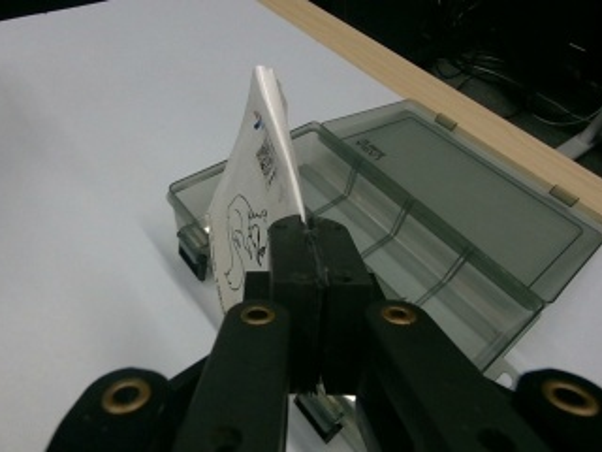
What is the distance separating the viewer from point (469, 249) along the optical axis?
10.36 inches

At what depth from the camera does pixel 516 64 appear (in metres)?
1.856

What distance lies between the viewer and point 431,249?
0.285 metres

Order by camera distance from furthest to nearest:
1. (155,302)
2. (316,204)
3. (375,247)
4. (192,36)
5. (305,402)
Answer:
(192,36) > (316,204) > (375,247) > (155,302) > (305,402)

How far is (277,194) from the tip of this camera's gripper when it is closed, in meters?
0.019

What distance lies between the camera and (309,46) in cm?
47.0

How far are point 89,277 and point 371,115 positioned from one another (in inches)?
10.38

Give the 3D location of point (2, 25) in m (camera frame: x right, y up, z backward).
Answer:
(-0.324, 0.218, -0.417)

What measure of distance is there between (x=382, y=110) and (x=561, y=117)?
163.4cm

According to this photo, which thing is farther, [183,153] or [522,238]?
[183,153]

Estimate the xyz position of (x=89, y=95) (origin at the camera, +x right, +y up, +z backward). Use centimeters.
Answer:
(-19.7, 12.2, -36.4)

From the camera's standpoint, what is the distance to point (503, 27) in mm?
1825

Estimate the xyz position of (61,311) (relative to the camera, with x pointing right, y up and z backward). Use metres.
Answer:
(-0.144, -0.051, -0.233)

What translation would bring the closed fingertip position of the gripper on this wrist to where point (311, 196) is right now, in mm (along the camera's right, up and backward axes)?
(7, 31, -208)

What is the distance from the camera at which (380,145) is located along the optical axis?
348mm

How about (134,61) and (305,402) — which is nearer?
(305,402)

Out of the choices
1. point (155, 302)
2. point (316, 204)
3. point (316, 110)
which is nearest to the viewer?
point (155, 302)

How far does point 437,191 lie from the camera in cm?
33.2

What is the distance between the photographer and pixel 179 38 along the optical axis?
17.56 inches

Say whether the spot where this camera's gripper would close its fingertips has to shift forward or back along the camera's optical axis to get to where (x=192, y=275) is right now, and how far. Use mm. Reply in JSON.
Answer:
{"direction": "forward", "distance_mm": 150}

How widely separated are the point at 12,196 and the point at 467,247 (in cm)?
31.6

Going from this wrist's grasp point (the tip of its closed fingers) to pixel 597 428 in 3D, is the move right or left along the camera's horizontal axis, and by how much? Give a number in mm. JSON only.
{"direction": "right", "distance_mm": 37}

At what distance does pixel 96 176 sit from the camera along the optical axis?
0.304 metres

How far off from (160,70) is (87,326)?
0.908 feet

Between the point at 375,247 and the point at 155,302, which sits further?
the point at 375,247

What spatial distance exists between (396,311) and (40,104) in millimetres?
389
